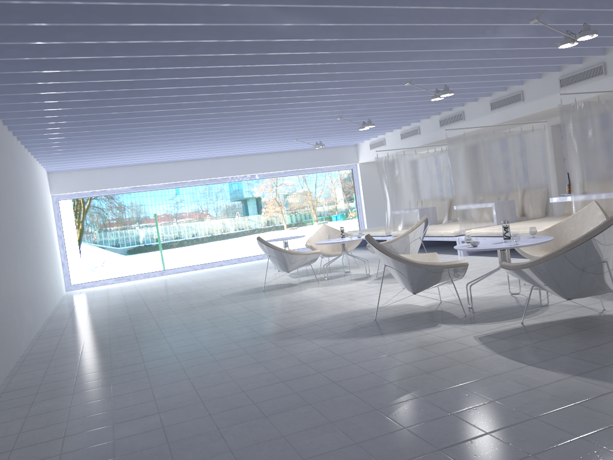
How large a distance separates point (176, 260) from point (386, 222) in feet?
18.9

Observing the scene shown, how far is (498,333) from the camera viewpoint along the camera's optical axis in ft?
12.2

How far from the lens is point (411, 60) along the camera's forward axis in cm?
563

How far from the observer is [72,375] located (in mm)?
4124

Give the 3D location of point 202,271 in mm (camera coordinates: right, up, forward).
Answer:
(-2283, -896, 11603)

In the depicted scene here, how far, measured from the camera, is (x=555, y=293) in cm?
360

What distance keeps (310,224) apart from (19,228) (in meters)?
9.16

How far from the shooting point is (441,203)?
1078cm

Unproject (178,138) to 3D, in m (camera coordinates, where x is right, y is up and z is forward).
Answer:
(-2.15, 1.54, 8.88)

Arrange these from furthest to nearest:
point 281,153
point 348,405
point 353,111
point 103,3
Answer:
point 281,153 → point 353,111 → point 103,3 → point 348,405

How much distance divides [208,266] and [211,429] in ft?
31.0

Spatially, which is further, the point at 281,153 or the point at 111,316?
the point at 281,153

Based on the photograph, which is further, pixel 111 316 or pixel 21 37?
pixel 111 316

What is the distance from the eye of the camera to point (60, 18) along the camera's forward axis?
3468mm

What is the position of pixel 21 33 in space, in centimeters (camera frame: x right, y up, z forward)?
(-199, 137, 370)

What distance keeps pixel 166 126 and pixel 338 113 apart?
2.65 metres

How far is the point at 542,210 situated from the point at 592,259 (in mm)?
5899

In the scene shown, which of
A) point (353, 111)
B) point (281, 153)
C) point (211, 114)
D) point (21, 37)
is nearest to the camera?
point (21, 37)

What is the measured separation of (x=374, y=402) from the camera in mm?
2774

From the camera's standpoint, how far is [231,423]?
275 cm

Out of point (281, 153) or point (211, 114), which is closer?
point (211, 114)

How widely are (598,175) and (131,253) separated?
1030 cm

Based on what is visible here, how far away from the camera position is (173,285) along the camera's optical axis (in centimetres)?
951
